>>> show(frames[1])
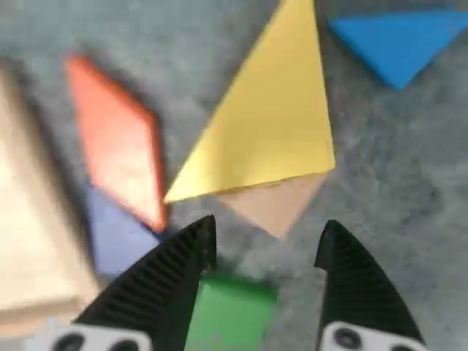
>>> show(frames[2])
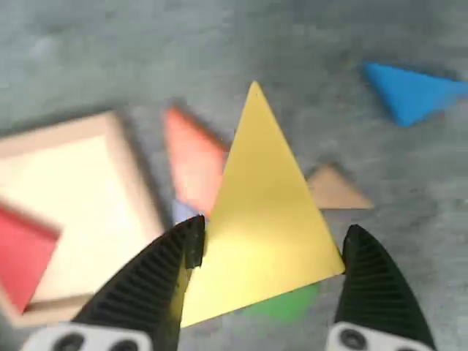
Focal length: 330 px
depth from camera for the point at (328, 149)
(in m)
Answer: 0.17 m
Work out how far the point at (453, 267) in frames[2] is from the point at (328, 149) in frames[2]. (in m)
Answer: 0.11 m
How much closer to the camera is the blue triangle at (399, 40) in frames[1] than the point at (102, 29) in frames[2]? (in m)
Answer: 0.04 m
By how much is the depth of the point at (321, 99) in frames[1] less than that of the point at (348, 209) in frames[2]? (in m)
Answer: 0.07 m
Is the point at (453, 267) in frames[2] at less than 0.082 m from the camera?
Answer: no
